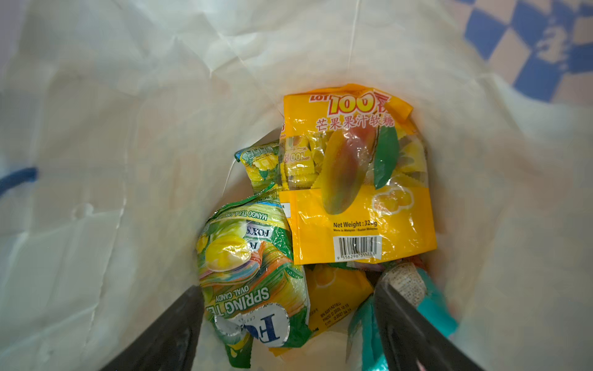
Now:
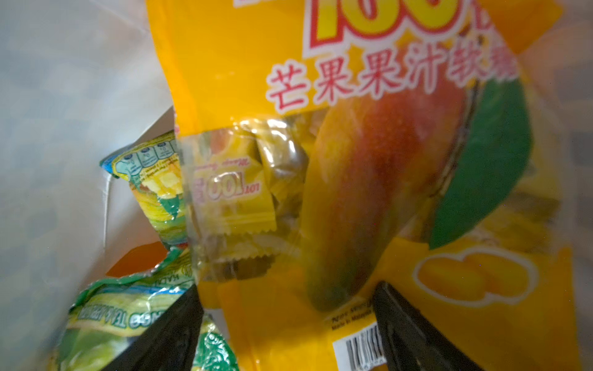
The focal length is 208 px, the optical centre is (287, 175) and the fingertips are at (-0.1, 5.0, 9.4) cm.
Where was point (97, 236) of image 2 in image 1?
[221, 190]
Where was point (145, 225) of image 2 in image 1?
[246, 186]
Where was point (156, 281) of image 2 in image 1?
[260, 199]
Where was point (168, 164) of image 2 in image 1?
[265, 156]
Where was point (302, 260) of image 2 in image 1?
[322, 188]
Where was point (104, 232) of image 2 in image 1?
[224, 188]
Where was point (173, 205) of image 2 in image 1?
[265, 174]
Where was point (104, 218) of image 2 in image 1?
[226, 182]
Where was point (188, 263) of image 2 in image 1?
[274, 192]
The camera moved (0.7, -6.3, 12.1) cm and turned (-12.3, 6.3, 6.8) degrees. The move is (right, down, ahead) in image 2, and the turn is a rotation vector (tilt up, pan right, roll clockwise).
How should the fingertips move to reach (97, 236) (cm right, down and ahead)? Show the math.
In image 1: (221, 190)
Lens distortion: small
Without the rotation = (221, 190) rotated by (12.3, -6.3, -6.8) degrees = (194, 154)
Shift in x = 194 − 97 = 97 px
Pixels from centre = 194 − 287 = -93 px
Depth = (focal length × move right − pixels from centre × move ahead) ÷ shift = (208 × 0.7 − (-93) × 12.1) ÷ 97 = (145.6 − (-1125.3)) ÷ 97 = 1270.9 ÷ 97 = 13.1 cm
Right of the camera ≈ -12.0 cm
Down from the camera ≈ 3.7 cm
From the fingertips = (right, down, depth) − fingertips = (-12.0, 3.7, 13.1) − (-0.1, 5.0, 9.4) = (-11.9, -1.3, 3.7) cm
Between the fingers? no
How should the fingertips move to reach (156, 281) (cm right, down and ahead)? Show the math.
In image 1: (260, 199)
Lens distortion: small
Without the rotation = (260, 199) rotated by (12.3, -6.3, -6.8) degrees = (237, 159)
Shift in y = 159 − 281 = -122 px
Pixels from centre = 159 − 175 = -16 px
Depth = (focal length × move down − pixels from centre × move ahead) ÷ shift = (208 × (-6.3) − (-16) × 12.1) ÷ (-122) = (-1310.4 − (-193.6)) ÷ (-122) = -1116.8 ÷ (-122) = 9.2 cm
Right of the camera ≈ -5.8 cm
Down from the camera ≈ 4.4 cm
From the fingertips = (right, down, depth) − fingertips = (-5.8, 4.4, 9.2) − (-0.1, 5.0, 9.4) = (-5.7, -0.6, -0.2) cm
Between the fingers? no
